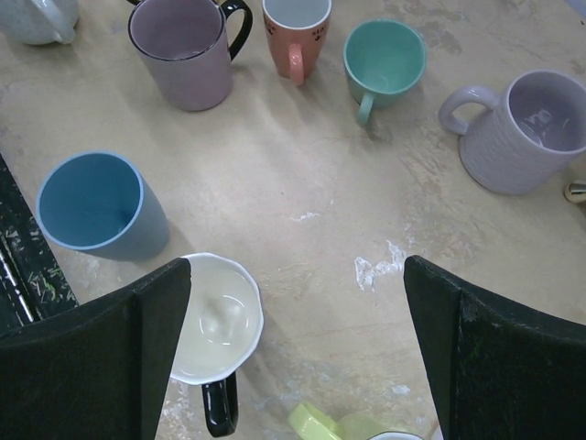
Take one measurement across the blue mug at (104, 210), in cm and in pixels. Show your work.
True size ≈ 7.9 cm
Edges: (93, 255), (118, 154)
Apparent size = √((118 - 93)² + (255 - 154)²) = 104 px
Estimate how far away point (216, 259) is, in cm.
25.2
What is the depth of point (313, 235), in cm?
37.1
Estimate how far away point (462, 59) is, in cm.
44.6
